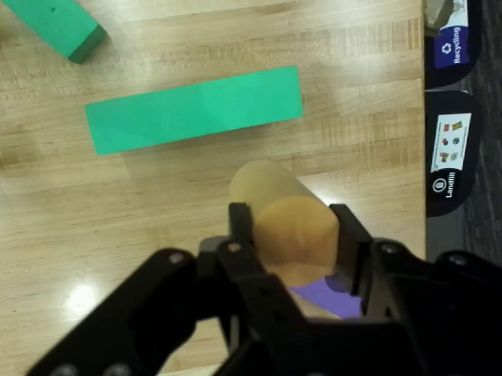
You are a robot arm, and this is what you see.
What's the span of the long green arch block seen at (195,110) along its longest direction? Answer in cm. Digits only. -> 15.1
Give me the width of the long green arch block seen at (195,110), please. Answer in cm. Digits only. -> 3.6
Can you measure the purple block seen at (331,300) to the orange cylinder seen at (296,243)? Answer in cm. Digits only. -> 23.1
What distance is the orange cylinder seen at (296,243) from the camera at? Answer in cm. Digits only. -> 15.0
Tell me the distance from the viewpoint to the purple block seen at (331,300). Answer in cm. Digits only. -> 35.3
